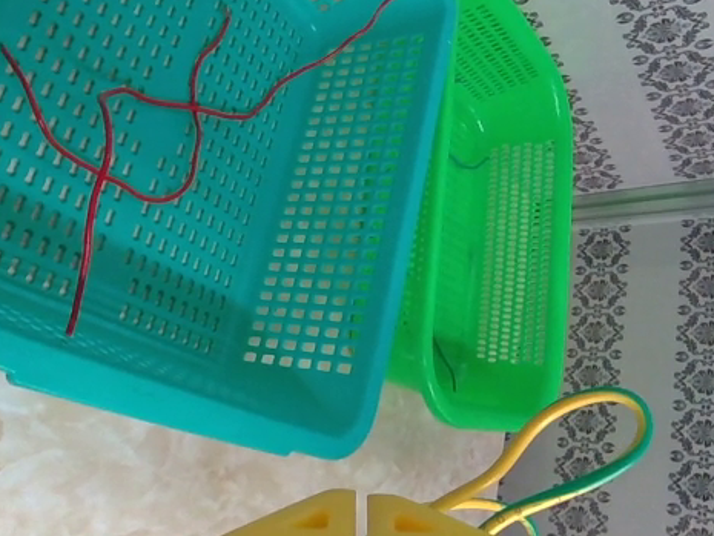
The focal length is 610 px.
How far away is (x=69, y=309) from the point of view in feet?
1.026

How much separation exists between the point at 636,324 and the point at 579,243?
14.7cm

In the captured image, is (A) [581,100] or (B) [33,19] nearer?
(B) [33,19]

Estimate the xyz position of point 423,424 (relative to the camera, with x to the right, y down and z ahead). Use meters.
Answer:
(0.064, 0.153, 0.581)

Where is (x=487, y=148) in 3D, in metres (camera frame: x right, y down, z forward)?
(0.147, -0.134, 0.691)

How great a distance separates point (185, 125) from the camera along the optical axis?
1.238 ft

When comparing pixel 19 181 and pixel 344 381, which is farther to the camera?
pixel 344 381

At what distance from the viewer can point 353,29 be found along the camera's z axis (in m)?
0.462

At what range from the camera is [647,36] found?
581 millimetres

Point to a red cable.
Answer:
(168, 123)

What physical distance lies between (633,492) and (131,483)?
594mm

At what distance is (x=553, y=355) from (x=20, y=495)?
1.588ft

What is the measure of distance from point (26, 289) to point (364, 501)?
0.324 metres

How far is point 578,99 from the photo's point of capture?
0.680 metres

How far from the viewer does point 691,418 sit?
68.8 cm

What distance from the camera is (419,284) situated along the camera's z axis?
423 millimetres

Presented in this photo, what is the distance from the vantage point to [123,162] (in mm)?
342

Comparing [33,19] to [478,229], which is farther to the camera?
[478,229]
